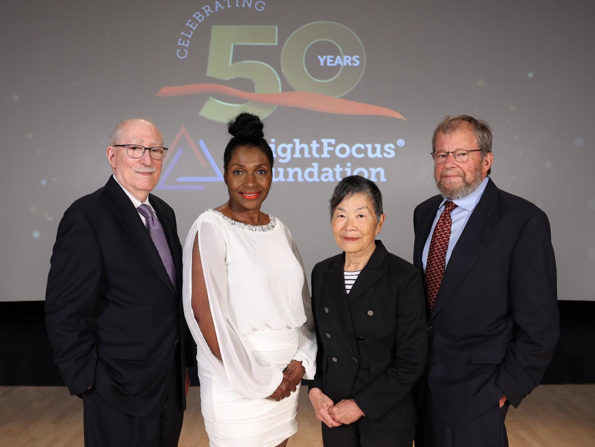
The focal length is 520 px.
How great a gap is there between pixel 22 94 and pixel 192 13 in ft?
7.65

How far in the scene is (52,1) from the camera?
6362mm

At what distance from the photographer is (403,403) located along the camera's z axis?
6.31 feet

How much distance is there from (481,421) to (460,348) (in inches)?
10.1

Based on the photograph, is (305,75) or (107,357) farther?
(305,75)

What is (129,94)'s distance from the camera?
20.9 feet

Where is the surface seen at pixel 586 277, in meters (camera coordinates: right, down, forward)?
(3.65, 0.68, 6.67)

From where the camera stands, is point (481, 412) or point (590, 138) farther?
point (590, 138)

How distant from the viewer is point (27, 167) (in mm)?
6442

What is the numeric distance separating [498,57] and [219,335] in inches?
230

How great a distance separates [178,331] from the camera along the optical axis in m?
2.06

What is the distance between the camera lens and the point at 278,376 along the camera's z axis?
6.53ft

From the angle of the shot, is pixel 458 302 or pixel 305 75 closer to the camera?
pixel 458 302

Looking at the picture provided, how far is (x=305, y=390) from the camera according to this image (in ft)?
14.4

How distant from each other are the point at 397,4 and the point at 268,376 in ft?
18.5

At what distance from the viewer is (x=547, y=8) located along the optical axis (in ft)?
21.1

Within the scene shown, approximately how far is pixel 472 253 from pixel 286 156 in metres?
4.63

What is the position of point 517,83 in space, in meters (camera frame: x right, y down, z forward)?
(2.69, -1.71, 6.47)

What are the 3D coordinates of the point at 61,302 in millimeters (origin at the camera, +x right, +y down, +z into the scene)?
(-829, 278, 1828)

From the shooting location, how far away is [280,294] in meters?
2.02

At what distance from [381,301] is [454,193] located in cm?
51
